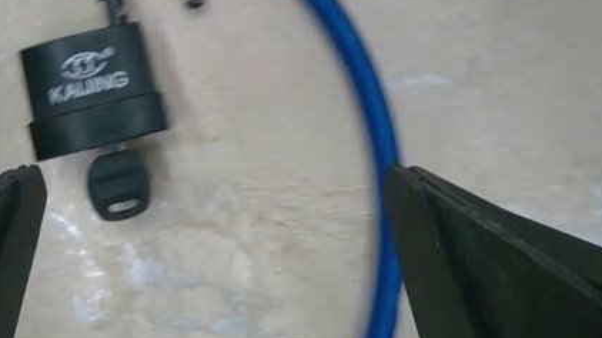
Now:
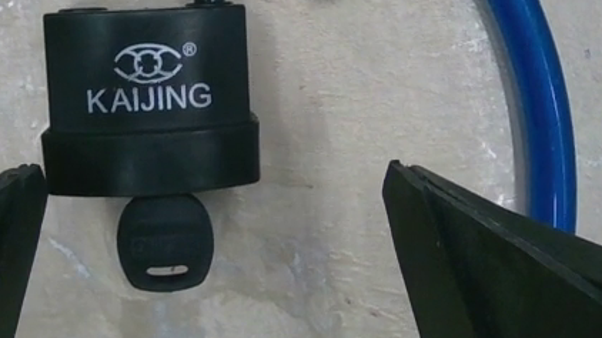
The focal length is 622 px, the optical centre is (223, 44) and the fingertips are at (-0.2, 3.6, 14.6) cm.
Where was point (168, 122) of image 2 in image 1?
[102, 98]
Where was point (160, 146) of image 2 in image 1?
[99, 114]
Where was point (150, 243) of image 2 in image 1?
[109, 186]
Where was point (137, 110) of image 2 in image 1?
[82, 95]
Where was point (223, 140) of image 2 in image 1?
[139, 104]
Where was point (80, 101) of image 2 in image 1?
[46, 97]
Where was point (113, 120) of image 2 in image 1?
[67, 104]
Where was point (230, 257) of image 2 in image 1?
[172, 201]
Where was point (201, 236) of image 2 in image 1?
[140, 175]
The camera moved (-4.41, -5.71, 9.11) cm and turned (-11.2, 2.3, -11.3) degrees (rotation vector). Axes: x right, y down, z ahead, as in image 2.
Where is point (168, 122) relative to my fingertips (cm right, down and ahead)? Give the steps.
Same point in image 1: (102, 98)
Lens distortion: small
Corrected for the turn = (102, 98) rotated by (11.2, -2.3, 11.3) degrees = (79, -51)
Parallax in y = -51 - 122 = -173 px
Pixels from centre = -51 - 44 = -95 px
Depth = (focal length * move down - pixels from centre * move ahead) / parallax = (622 * (-5.71) - (-95) * 9.11) / (-173) = (-3551.62 - (-865.45)) / (-173) = -2686.17 / (-173) = 15.5 cm
Right of the camera = (x - centre x) * depth / focal length = (168 - 223) * 15.5 / 622 = -1.4 cm
Down from the camera = (y - centre y) * depth / focal length = (122 - 44) * 15.5 / 622 = 1.9 cm
From the fingertips = (right, down, depth) - fingertips = (-1.4, 1.9, 15.5) - (-0.2, 3.6, 14.6) = (-1.2, -1.7, 0.9) cm
Between the fingers? no
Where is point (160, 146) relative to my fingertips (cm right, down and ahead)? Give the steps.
Same point in image 1: (99, 114)
Lens distortion: small
Corrected for the turn = (99, 114) rotated by (11.2, -2.3, 11.3) degrees = (73, -36)
Parallax in y = -36 - 146 = -182 px
Pixels from centre = -36 - 44 = -80 px
Depth = (focal length * move down - pixels from centre * move ahead) / parallax = (622 * (-5.71) - (-80) * 9.11) / (-182) = (-3551.62 - (-728.8)) / (-182) = -2822.82 / (-182) = 15.5 cm
Right of the camera = (x - centre x) * depth / focal length = (160 - 223) * 15.5 / 622 = -1.6 cm
Down from the camera = (y - centre y) * depth / focal length = (146 - 44) * 15.5 / 622 = 2.5 cm
From the fingertips = (right, down, depth) - fingertips = (-1.6, 2.5, 15.5) - (-0.2, 3.6, 14.6) = (-1.4, -1.1, 0.9) cm
Between the fingers? maybe
